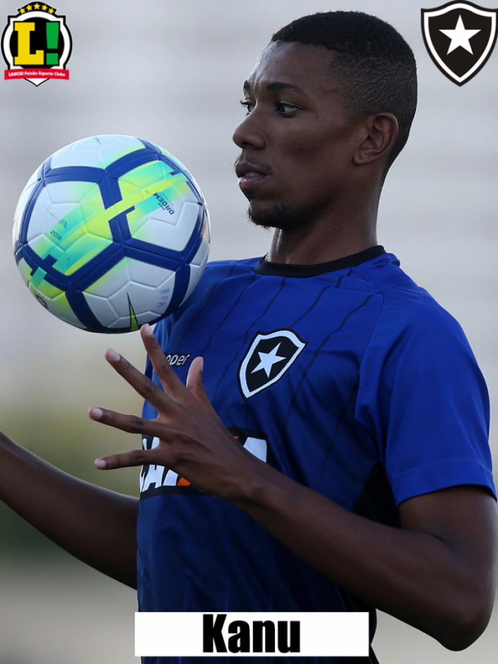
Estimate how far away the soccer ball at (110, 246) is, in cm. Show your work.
Edges: (110, 134), (110, 333)
Real size: about 20.5 cm
Size in the image = 333 - 134 = 199 px
Focal length: about 9120 px
Depth = focal length * real size / size in the image = 9120 * 20.5 / 199 = 939.5 cm
